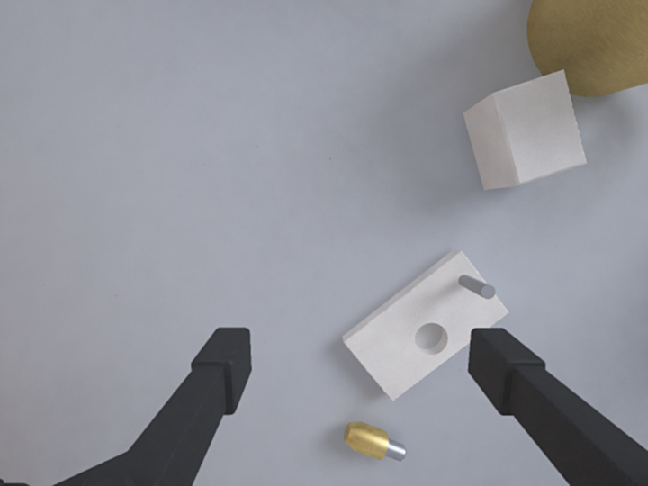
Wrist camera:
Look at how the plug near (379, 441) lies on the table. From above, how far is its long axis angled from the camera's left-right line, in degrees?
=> 23
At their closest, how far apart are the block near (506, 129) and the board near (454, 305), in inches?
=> 1.5
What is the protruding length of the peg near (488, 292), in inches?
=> 1.1
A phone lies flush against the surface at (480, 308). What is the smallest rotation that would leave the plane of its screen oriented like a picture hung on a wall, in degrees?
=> 90
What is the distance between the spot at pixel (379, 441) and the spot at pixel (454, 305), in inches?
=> 3.6
